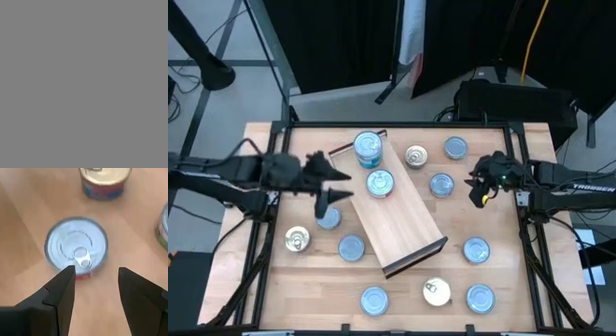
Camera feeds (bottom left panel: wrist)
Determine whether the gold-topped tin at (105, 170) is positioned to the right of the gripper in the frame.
yes
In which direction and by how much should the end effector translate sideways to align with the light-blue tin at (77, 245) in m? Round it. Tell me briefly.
Should be 0.02 metres to the left.
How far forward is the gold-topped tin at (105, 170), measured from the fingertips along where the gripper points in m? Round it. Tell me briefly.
Roughly 0.19 metres.
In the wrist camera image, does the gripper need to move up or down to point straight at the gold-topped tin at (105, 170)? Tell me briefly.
Go up.
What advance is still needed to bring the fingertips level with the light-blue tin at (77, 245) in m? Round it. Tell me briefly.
0.11 metres or so.
